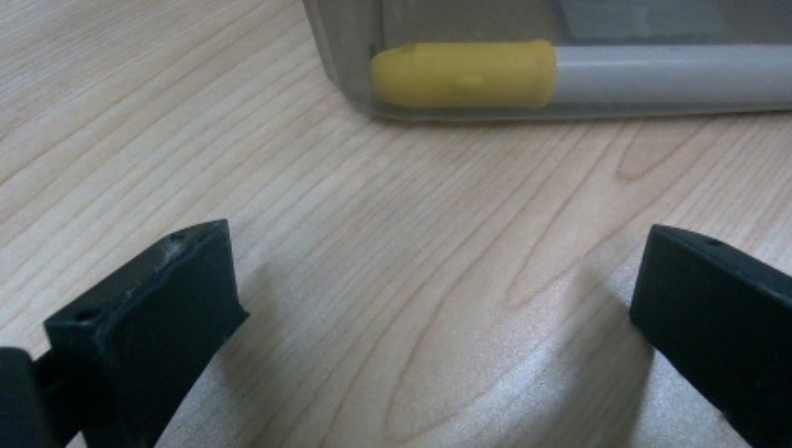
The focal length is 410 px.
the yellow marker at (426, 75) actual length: 47 mm
